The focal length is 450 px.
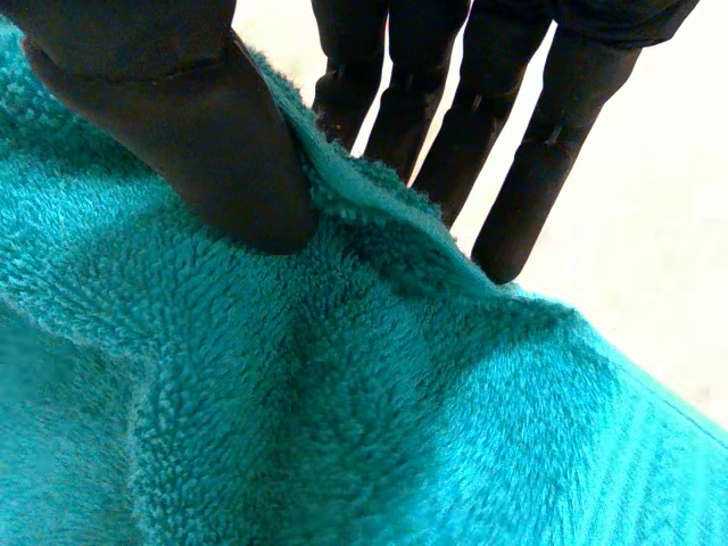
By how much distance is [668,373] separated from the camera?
52.3cm

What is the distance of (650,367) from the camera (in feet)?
1.737

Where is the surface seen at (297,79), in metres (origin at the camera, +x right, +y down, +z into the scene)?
(-0.102, -0.310, 0.728)

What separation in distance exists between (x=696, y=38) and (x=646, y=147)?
0.140 metres

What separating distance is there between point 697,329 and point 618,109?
0.283 m

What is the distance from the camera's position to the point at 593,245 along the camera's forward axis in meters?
0.561

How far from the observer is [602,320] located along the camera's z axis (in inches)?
21.72

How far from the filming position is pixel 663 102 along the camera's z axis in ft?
1.786

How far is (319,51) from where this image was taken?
0.720 metres

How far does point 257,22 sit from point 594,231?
638 mm

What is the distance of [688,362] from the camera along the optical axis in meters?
0.517

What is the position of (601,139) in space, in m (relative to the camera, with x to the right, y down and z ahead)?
(0.307, -0.165, 0.566)

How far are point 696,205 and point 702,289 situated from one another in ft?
0.327

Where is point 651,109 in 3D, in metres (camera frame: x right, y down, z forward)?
(0.360, -0.197, 0.549)

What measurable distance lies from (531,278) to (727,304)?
21.3cm

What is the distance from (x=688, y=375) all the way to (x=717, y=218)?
0.610ft

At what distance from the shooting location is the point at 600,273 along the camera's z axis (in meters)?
0.556

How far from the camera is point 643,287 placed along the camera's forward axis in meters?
0.539
